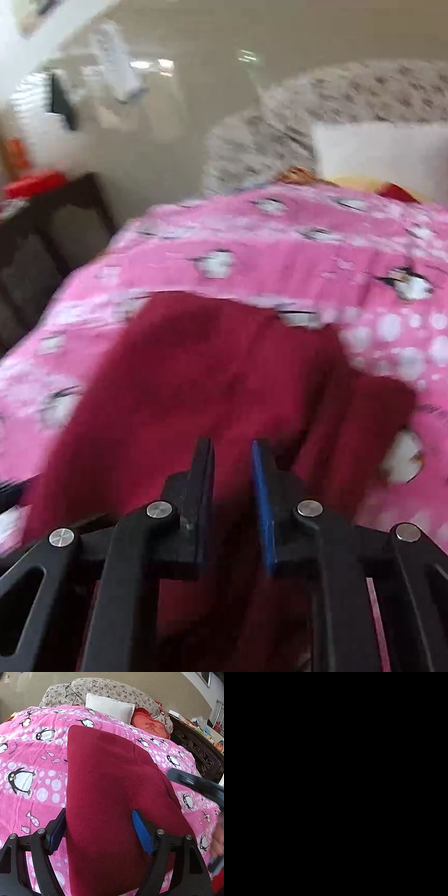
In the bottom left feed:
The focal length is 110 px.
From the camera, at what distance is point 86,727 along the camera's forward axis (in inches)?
7.11

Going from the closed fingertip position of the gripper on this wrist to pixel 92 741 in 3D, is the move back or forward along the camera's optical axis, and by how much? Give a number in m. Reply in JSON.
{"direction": "forward", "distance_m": 0.023}

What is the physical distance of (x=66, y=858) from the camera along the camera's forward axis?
0.307ft

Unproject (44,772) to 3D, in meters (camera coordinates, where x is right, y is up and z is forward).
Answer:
(-0.115, 0.020, 0.155)

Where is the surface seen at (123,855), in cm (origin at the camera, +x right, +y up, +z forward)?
(1.2, -6.5, 8.1)

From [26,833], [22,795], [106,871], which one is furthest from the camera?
[22,795]

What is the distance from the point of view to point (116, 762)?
14.4cm

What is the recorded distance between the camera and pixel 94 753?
0.14m

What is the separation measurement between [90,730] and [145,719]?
85.0cm

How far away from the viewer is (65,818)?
0.296ft

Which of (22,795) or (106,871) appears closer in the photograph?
(106,871)

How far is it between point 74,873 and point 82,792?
3.10 inches

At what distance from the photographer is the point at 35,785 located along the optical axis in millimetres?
134

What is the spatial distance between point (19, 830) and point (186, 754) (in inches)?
30.18

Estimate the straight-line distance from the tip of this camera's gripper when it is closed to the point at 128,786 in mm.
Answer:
48

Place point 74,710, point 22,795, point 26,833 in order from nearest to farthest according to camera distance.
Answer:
point 26,833
point 22,795
point 74,710

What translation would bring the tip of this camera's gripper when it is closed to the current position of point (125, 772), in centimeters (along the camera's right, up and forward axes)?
(3.3, 5.1, 1.2)

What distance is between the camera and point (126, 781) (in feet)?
0.43

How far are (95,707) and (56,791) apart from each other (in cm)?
74.8

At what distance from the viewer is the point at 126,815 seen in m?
0.11

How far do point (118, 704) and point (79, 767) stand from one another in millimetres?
827

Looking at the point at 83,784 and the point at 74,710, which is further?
the point at 74,710

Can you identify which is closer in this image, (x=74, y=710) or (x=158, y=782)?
(x=158, y=782)

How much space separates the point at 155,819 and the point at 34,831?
15.1cm

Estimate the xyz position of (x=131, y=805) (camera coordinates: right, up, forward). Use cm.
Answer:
(2.2, -2.4, 11.7)

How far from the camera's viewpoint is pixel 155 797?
5.49 inches

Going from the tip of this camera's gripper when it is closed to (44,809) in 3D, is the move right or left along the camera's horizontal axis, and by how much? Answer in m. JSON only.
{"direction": "left", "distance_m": 0.077}
